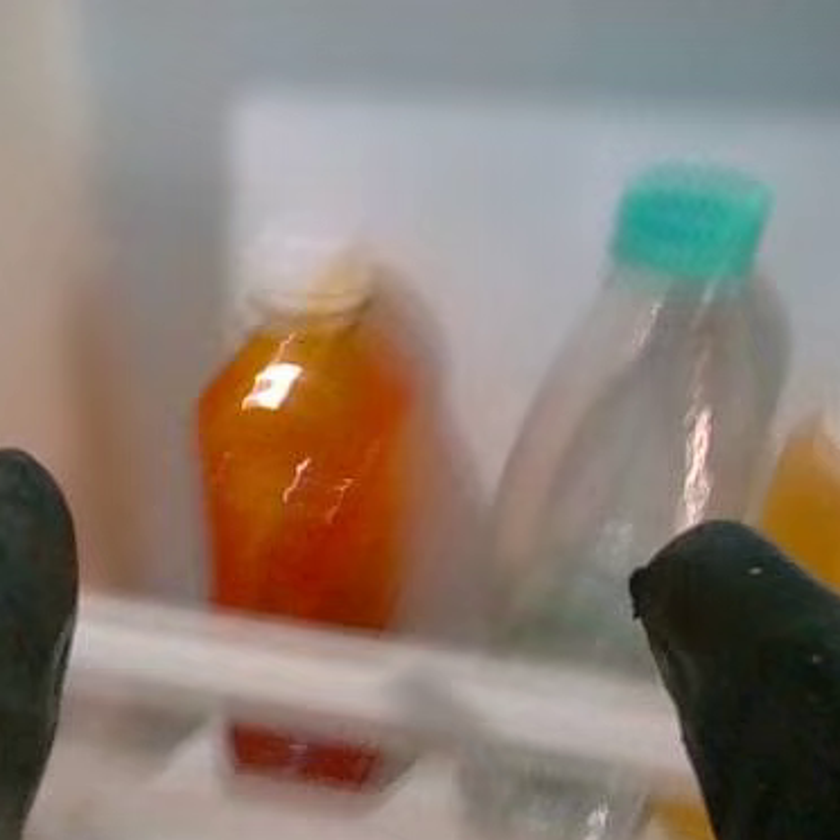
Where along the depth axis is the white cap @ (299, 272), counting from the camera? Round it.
22 cm
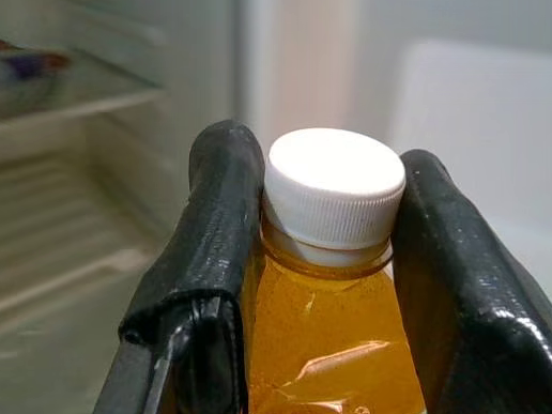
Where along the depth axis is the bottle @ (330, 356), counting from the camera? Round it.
9 cm
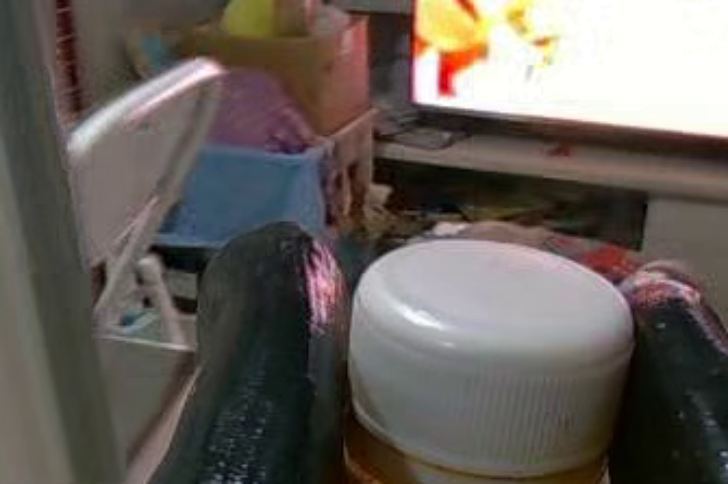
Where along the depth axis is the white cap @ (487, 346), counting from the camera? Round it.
8 cm
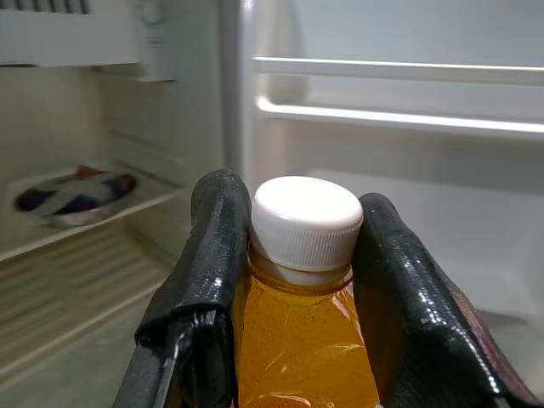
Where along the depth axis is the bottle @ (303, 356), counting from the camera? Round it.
9 cm
